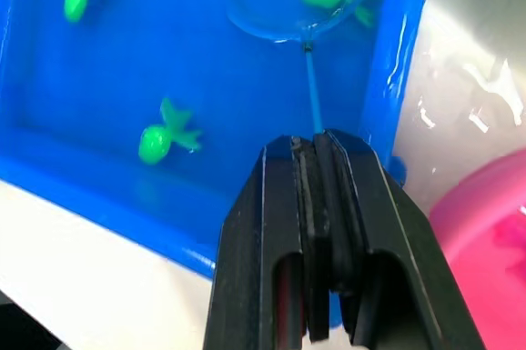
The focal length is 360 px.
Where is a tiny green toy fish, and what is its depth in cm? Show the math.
Pixel: (157, 137)
Opposite edges: (158, 161), (189, 111)
Size in the image = sqrt((189 - 158)^2 + (161 - 111)^2) = 59 px
Physical size: about 3.2 cm
Depth = focal length * physical size / size in the image = 360 * 3.2 / 59 = 19.5 cm
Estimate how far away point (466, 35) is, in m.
0.166
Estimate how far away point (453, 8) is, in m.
0.168
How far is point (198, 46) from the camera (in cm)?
19.2
